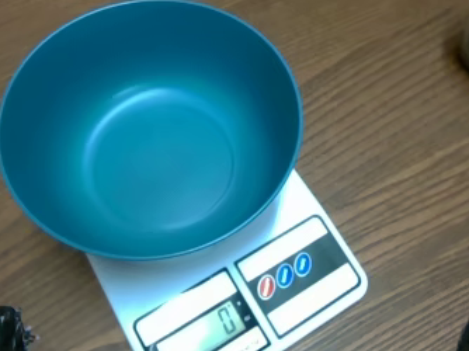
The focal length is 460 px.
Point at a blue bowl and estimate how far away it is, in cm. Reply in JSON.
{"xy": [152, 115], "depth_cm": 32.0}
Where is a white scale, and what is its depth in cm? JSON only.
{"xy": [216, 305], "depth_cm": 28.7}
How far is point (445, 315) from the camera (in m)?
0.310
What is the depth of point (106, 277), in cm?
29.0
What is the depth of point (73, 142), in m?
0.300
